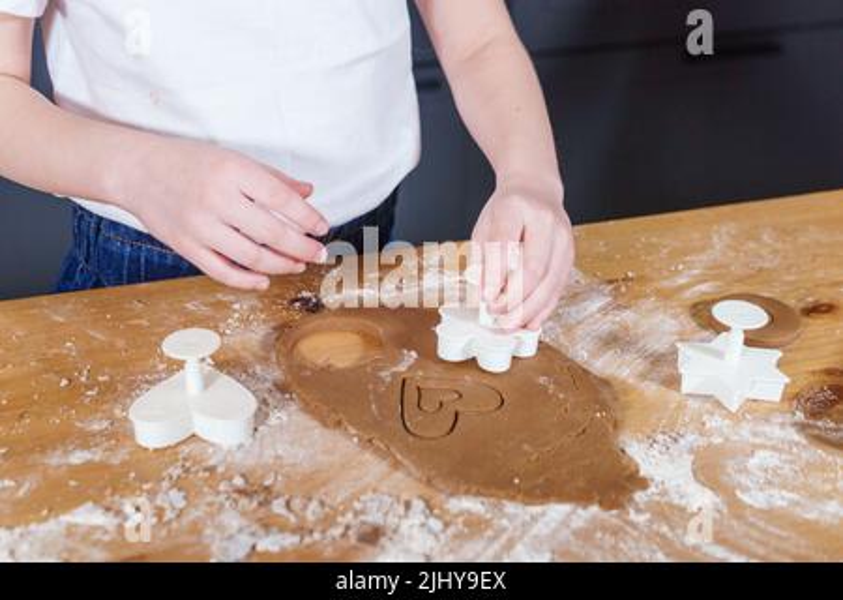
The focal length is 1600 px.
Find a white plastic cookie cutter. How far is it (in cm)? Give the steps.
Pixel: (193, 400)
Edge pixels: (139, 443), (227, 375)
Size in pixels = √((227 − 139)² + (443 − 375)²) = 111 px
Actual size ≈ 6.3 cm
Distance = focal length × actual size ÷ size in pixels = 1600 × 6.3 ÷ 111 = 90.8 cm
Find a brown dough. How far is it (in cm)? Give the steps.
Pixel: (461, 411)
Edge pixels: (278, 344), (645, 482)
Size in pixels = √((645 − 278)² + (482 − 344)²) = 392 px
Actual size ≈ 22.8 cm
Distance = focal length × actual size ÷ size in pixels = 1600 × 22.8 ÷ 392 = 93.1 cm
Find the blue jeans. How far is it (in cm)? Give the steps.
Pixel: (158, 261)
Edge pixels: (64, 261), (394, 220)
Size in pixels = √((394 − 64)² + (261 − 220)²) = 333 px
Actual size ≈ 23.1 cm
Distance = focal length × actual size ÷ size in pixels = 1600 × 23.1 ÷ 333 = 111.0 cm
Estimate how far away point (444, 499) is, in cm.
86.7
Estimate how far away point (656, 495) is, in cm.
87.4
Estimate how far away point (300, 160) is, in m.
1.096
